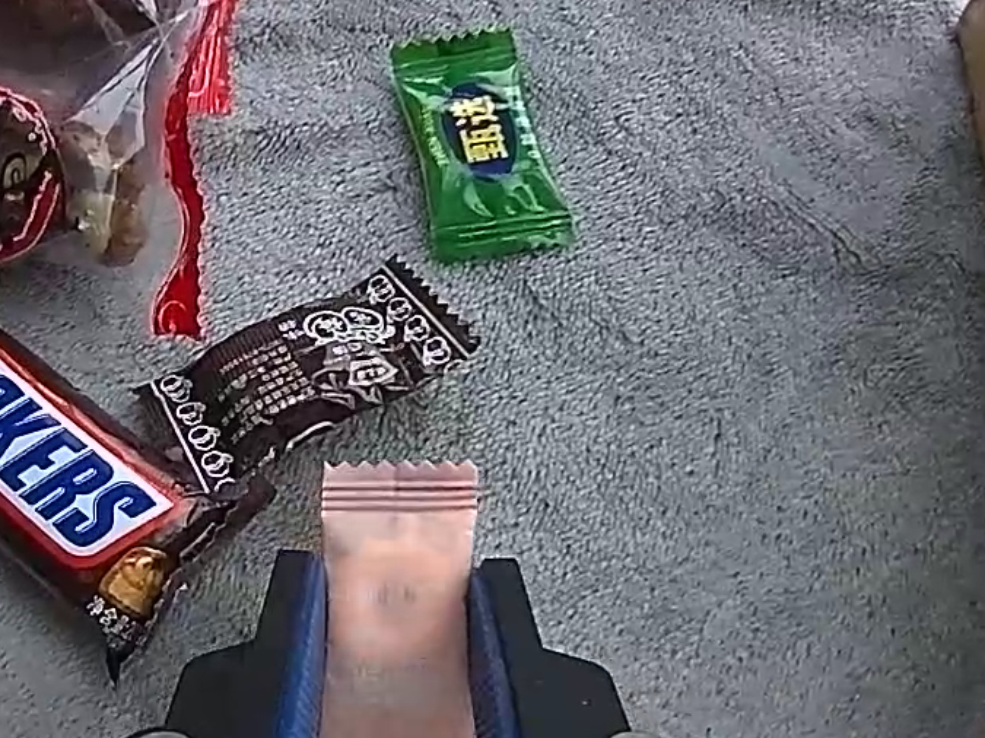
Input: the green candy @ <489, 181> how wide
Answer in cm. Round it.
Output: 2 cm
Input: what is distance of the green candy @ <489, 181> to the camera
Answer in cm. Round it.
Output: 16 cm
Input: How far off is the long pink wafer packet @ <399, 524> from the green candy @ <489, 181> (cm)? Round it.
Output: 7 cm
